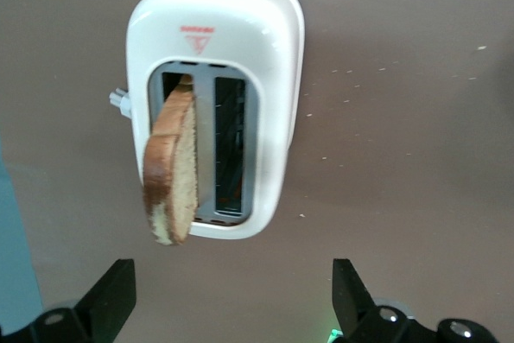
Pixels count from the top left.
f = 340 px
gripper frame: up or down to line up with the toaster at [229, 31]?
up
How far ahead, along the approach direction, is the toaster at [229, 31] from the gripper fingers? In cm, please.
7.7 cm
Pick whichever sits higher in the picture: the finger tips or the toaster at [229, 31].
the toaster at [229, 31]
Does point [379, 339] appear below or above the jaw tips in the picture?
below
